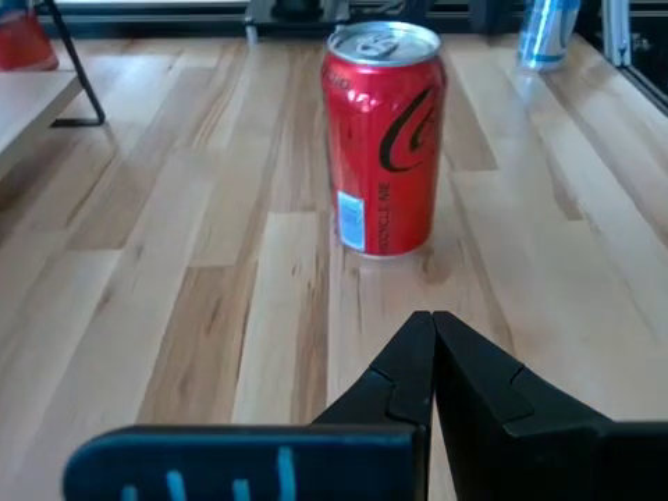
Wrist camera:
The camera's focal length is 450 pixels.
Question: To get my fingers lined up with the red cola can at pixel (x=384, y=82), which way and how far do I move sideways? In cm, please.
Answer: left: 1.4cm

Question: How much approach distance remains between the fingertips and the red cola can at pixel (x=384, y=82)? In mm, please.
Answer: 122mm

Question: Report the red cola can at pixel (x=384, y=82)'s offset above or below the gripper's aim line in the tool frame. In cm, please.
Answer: up: 5.9cm

